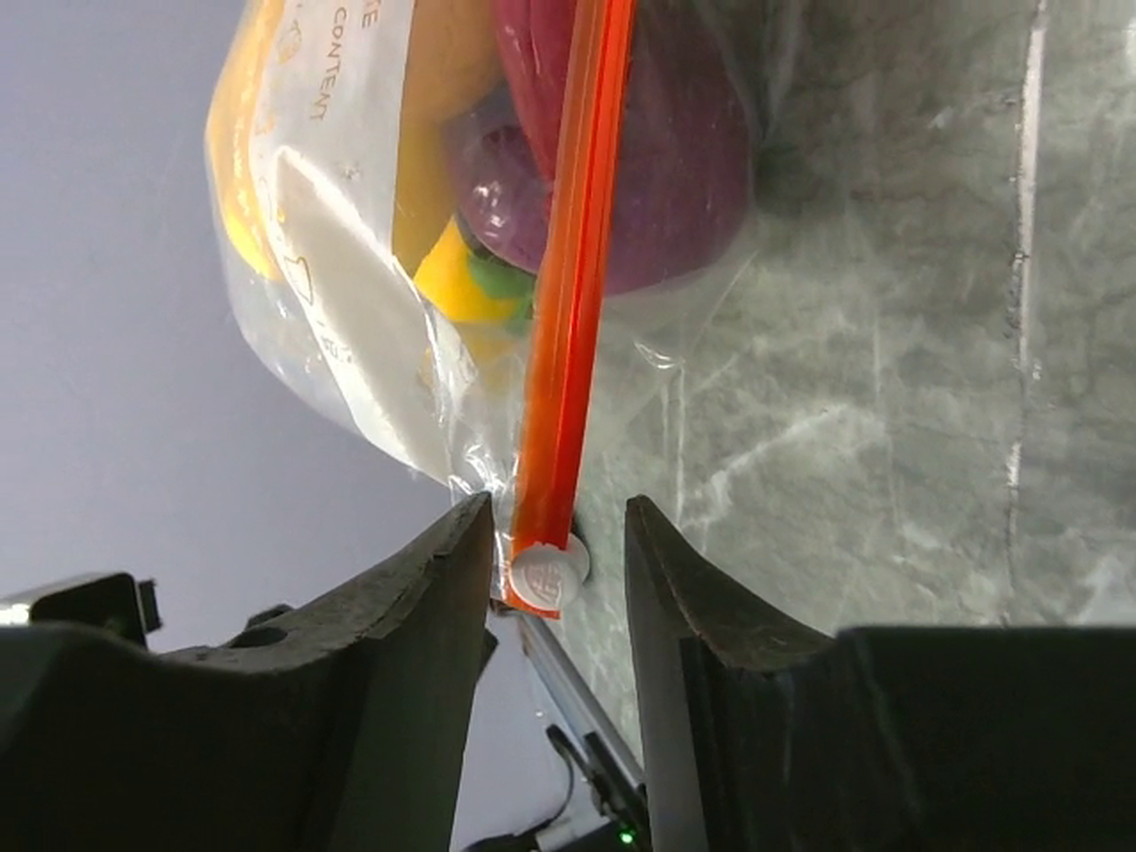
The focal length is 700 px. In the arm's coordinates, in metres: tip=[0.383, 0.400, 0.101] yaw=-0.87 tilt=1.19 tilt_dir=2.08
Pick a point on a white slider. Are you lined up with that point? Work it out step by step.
White slider: at (545, 570)
Going straight down, the gripper lands at: (866, 417)
Error right in the image ≈ 0.018 m, after correcting for the viewing angle (in raw pixels, the point is left of the landing spot)
Error up in the image ≈ 0.004 m
Image right, in the arm's axes = (cos(yaw), sin(yaw)) = (cos(-0.87), sin(-0.87)) = (0.645, -0.764)
Image up, in the arm's axes = (-sin(yaw), cos(yaw)) = (0.764, 0.645)
Move = error right × image right + error up × image up = 0.018 × (0.645, -0.764) + 0.004 × (0.764, 0.645) = (0.015, -0.011) m
Goal = tip + move = (0.383, 0.400) + (0.015, -0.011) = (0.398, 0.389) m
Length of the move = √(0.015² + (-0.011)²) = 0.019 m
Lined up (within 0.02 m)? 0.019 < 0.02, so yes
